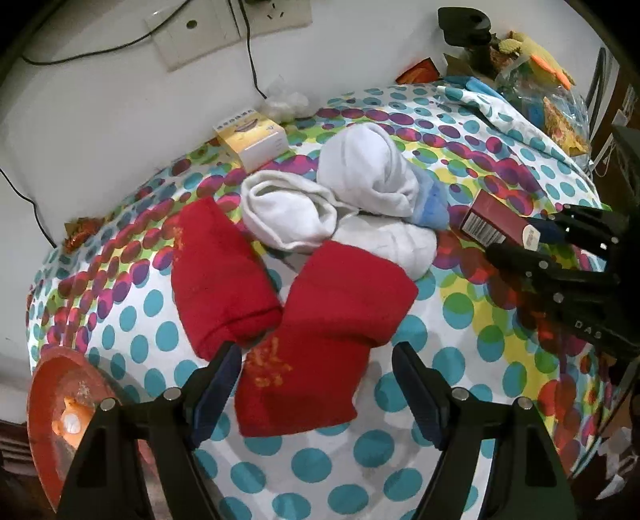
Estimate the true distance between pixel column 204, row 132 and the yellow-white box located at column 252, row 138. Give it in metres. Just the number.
0.10
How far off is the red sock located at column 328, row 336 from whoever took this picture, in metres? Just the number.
0.10
